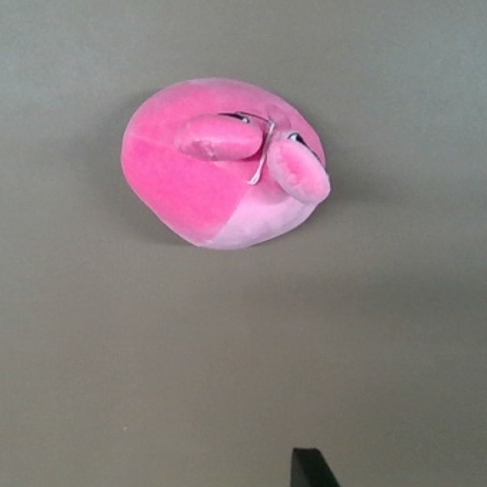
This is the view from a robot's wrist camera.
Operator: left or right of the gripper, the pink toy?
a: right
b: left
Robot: a: right
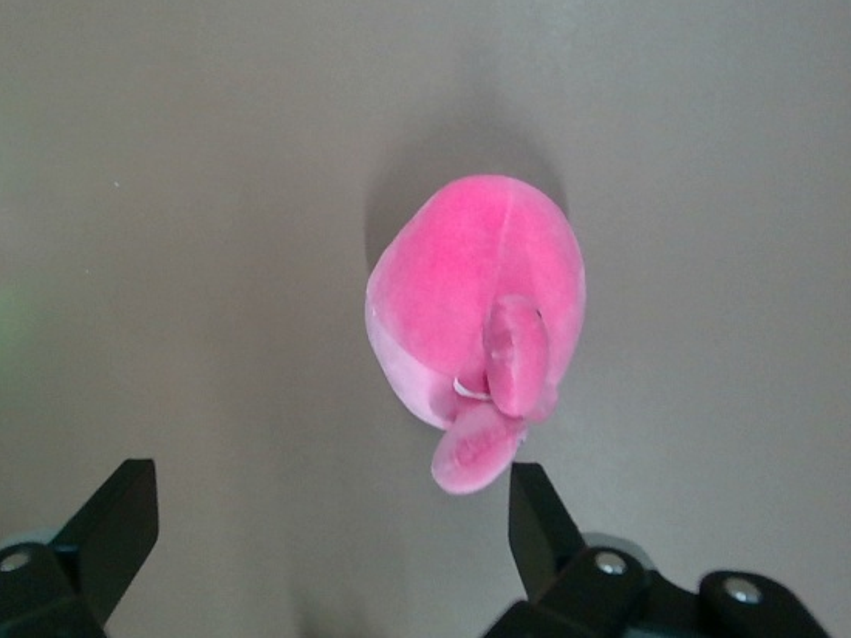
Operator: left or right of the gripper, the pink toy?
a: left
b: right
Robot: b: right
